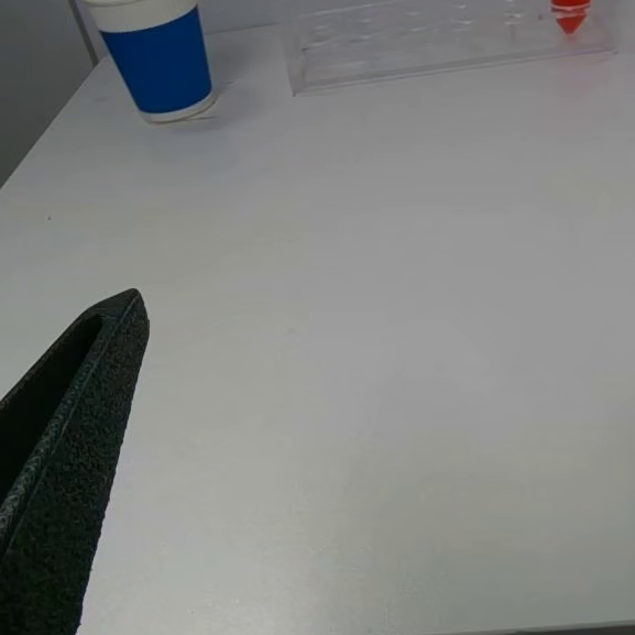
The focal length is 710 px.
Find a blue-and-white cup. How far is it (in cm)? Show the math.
Pixel: (142, 0)
Opposite edges: (111, 53), (203, 35)
Apparent size = √((203 − 111)² + (53 − 35)²) = 94 px
Physical size ≈ 6.5 cm
Depth = focal length × physical size / apparent size = 710 × 6.5 / 94 = 49.1 cm
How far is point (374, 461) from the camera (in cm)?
26.6
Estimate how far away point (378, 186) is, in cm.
41.5
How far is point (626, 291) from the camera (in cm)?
31.5
